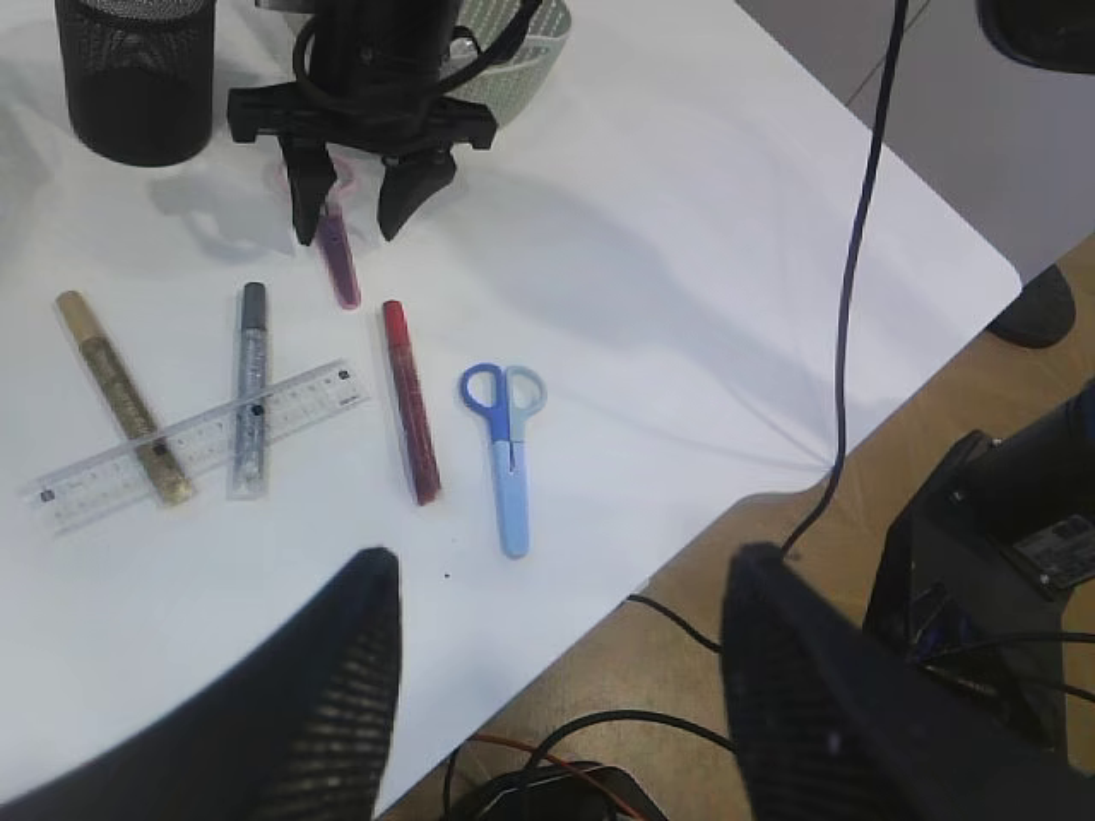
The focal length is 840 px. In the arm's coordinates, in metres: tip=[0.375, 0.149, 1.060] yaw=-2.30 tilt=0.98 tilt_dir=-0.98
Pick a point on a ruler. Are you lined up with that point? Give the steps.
Ruler: pixel (93, 488)
Spot straight below the gripper: (303, 816)
Error right in the image ≈ -0.116 m
Error up in the image ≈ 0.131 m
Image right, in the arm's axes = (cos(yaw), sin(yaw)) = (cos(-2.30), sin(-2.30)) = (-0.666, -0.746)
Image up, in the arm's axes = (-sin(yaw), cos(yaw)) = (0.746, -0.666)
Move = error right × image right + error up × image up = -0.116 × (-0.666, -0.746) + 0.131 × (0.746, -0.666) = (0.175, -0.001) m
New position = tip + move = (0.375, 0.149) + (0.175, -0.001) = (0.550, 0.148) m
Distance to move = √(0.175² + (-0.001)²) = 0.175 m
Lined up (within 0.02 m)? 0.175 ≥ 0.02, so no
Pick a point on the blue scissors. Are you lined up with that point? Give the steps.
Blue scissors: pixel (507, 418)
Spot straight below the gripper: (303, 816)
Error right in the image ≈ 0.081 m
Error up in the image ≈ 0.208 m
Image right, in the arm's axes = (cos(yaw), sin(yaw)) = (cos(-2.30), sin(-2.30)) = (-0.666, -0.746)
Image up, in the arm's axes = (-sin(yaw), cos(yaw)) = (0.746, -0.666)
Move = error right × image right + error up × image up = 0.081 × (-0.666, -0.746) + 0.208 × (0.746, -0.666) = (0.101, -0.199) m
New position = tip + move = (0.375, 0.149) + (0.101, -0.199) = (0.476, -0.050) m
Distance to move = √(0.101² + (-0.199)²) = 0.223 m
Lined up (within 0.02 m)? 0.223 ≥ 0.02, so no
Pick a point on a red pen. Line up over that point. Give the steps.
Red pen: pixel (404, 375)
Spot straight below the gripper: (303, 816)
Error right in the image ≈ 0.020 m
Error up in the image ≈ 0.223 m
Image right, in the arm's axes = (cos(yaw), sin(yaw)) = (cos(-2.30), sin(-2.30)) = (-0.666, -0.746)
Image up, in the arm's axes = (-sin(yaw), cos(yaw)) = (0.746, -0.666)
Move = error right × image right + error up × image up = 0.020 × (-0.666, -0.746) + 0.223 × (0.746, -0.666) = (0.153, -0.163) m
New position = tip + move = (0.375, 0.149) + (0.153, -0.163) = (0.528, -0.014) m
Distance to move = √(0.153² + (-0.163)²) = 0.224 m
Lined up to begin with (within 0.02 m)? 0.224 ≥ 0.02, so no
